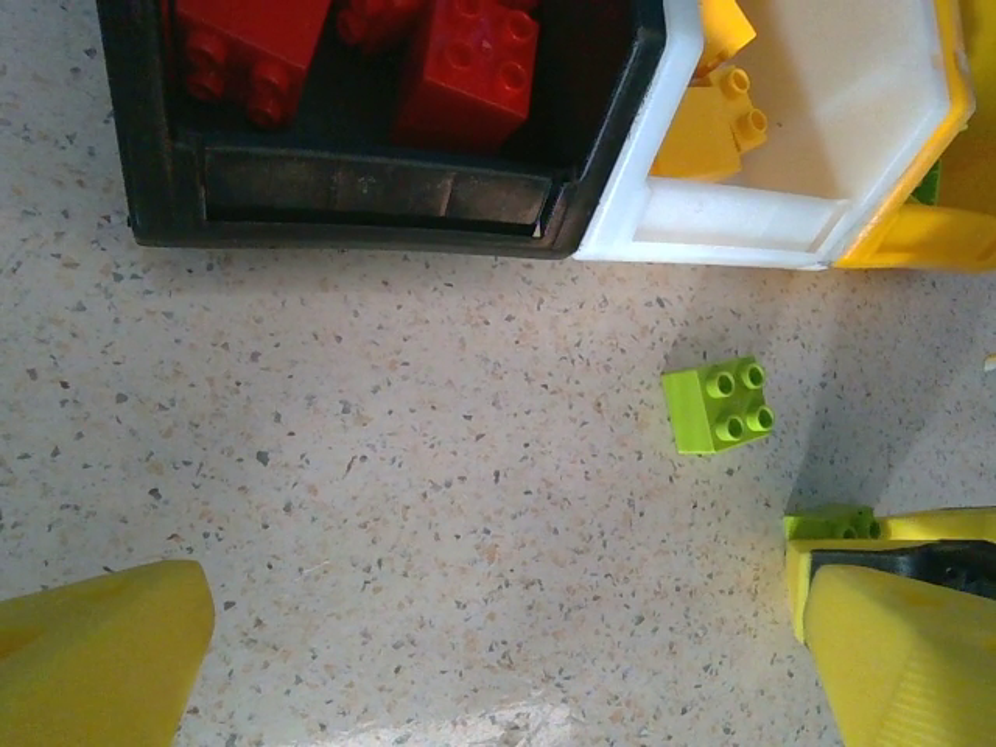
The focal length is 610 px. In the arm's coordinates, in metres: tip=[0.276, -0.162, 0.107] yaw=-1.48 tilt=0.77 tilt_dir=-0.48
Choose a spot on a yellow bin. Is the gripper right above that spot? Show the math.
Yellow bin: at (953, 234)
Where the gripper would land: (356, 533)
Offset right in the image: about 0.244 m
Offset up in the image: about 0.119 m
Image right, in the arm's axes = (cos(yaw), sin(yaw)) = (cos(-1.48), sin(-1.48)) = (0.091, -0.996)
Image up, in the arm's axes = (-sin(yaw), cos(yaw)) = (0.996, 0.091)
Move = offset right * image right + offset up * image up = 0.244 * (0.091, -0.996) + 0.119 * (0.996, 0.091) = (0.141, -0.232) m
New position = tip + move = (0.276, -0.162) + (0.141, -0.232) = (0.417, -0.394) m
Distance to move = sqrt(0.141^2 + (-0.232)^2) = 0.271 m
Lined up (within 0.02 m)? 0.271 >= 0.02, so no
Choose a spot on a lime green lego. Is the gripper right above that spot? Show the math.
Lime green lego: at (721, 413)
Where the gripper would land: (356, 533)
Offset right in the image: about 0.127 m
Offset up in the image: about 0.039 m
Image right, in the arm's axes = (cos(yaw), sin(yaw)) = (cos(-1.48), sin(-1.48)) = (0.091, -0.996)
Image up, in the arm's axes = (-sin(yaw), cos(yaw)) = (0.996, 0.091)
Move = offset right * image right + offset up * image up = 0.127 * (0.091, -0.996) + 0.039 * (0.996, 0.091) = (0.050, -0.123) m
New position = tip + move = (0.276, -0.162) + (0.050, -0.123) = (0.326, -0.285) m
Distance to move = sqrt(0.050^2 + (-0.123)^2) = 0.133 m
Lined up (within 0.02 m)? 0.133 >= 0.02, so no
